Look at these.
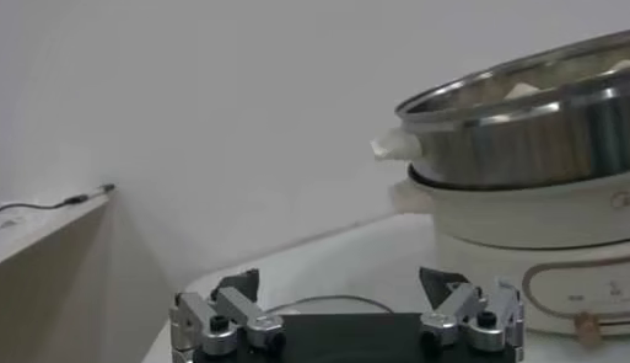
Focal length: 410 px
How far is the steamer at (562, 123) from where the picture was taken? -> About 11.3 inches
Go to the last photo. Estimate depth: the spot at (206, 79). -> About 28.0 inches
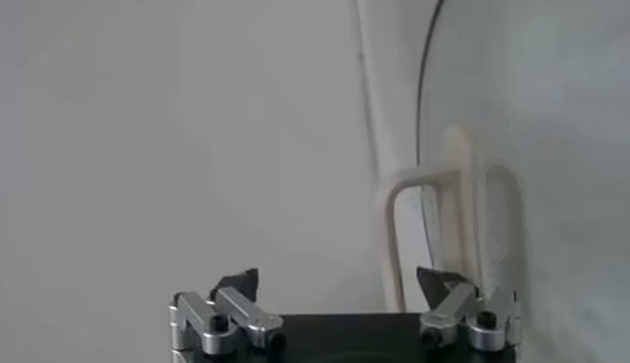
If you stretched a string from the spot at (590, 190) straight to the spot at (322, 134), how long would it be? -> About 16.6 inches
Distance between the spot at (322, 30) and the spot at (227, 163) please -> About 8.5 inches
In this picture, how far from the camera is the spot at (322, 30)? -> About 20.9 inches
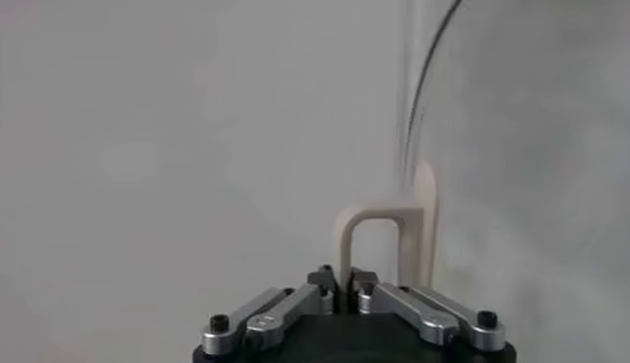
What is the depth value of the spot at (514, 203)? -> About 10.3 inches
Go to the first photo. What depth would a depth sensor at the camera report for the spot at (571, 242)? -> About 12.4 inches
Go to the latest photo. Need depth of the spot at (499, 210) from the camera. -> About 11.1 inches
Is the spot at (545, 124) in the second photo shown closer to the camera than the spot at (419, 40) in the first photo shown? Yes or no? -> Yes
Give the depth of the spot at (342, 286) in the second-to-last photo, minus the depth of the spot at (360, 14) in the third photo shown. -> 3.6 inches
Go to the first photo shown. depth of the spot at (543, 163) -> About 11.8 inches
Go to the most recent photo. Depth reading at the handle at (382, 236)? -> About 22.8 inches
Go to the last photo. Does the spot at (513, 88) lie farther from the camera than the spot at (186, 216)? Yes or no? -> No
